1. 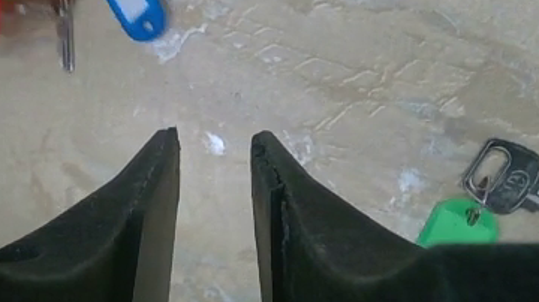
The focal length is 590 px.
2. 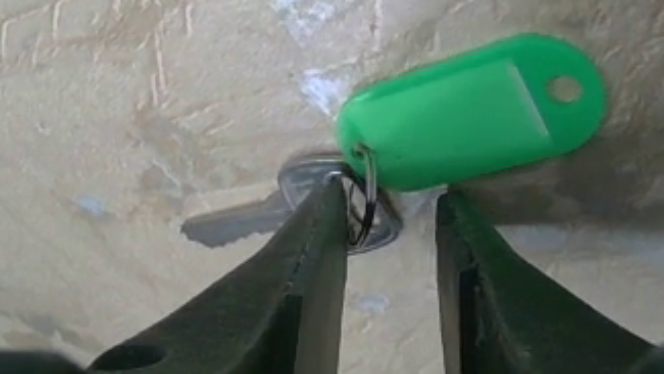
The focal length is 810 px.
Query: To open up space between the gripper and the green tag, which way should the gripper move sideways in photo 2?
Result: left
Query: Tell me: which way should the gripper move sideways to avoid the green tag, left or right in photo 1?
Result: left
